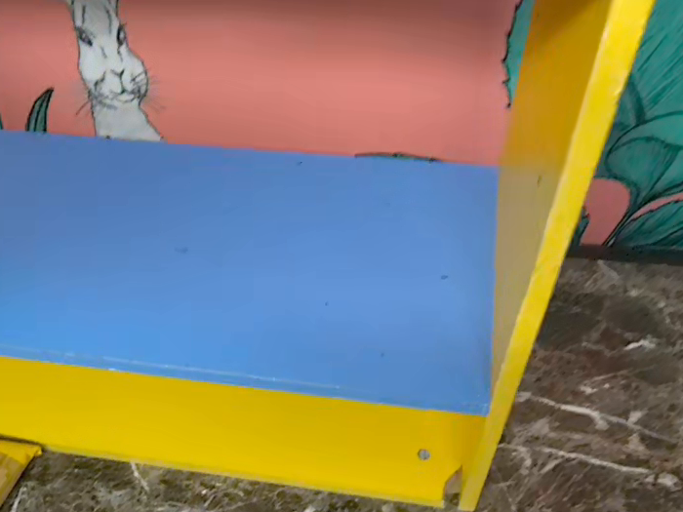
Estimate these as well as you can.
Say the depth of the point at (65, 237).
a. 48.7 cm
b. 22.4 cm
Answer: a
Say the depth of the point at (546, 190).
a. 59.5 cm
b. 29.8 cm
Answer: b
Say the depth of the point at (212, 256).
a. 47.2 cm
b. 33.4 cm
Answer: a
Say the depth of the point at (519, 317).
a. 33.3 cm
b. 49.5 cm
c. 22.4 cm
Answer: a
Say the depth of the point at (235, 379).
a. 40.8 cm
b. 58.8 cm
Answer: a
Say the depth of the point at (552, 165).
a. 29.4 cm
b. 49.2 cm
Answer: a
